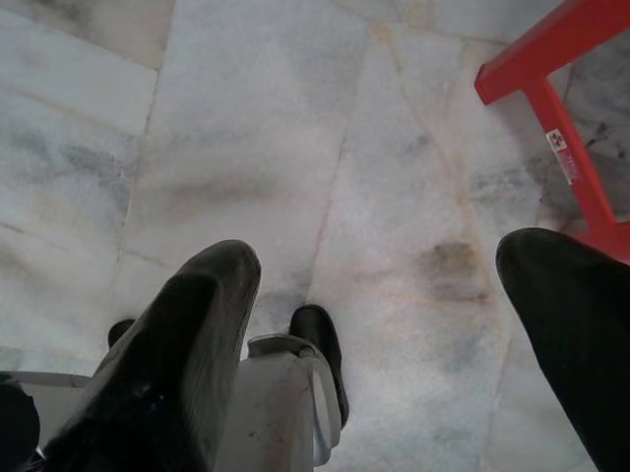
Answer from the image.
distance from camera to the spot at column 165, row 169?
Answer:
The spot at column 165, row 169 sits about 64.8 centimeters away.
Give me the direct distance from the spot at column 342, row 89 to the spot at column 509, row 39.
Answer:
Close to 26.6 centimeters.
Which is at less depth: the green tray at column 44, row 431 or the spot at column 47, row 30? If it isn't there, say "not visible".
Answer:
not visible
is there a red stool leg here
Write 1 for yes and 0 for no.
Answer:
1
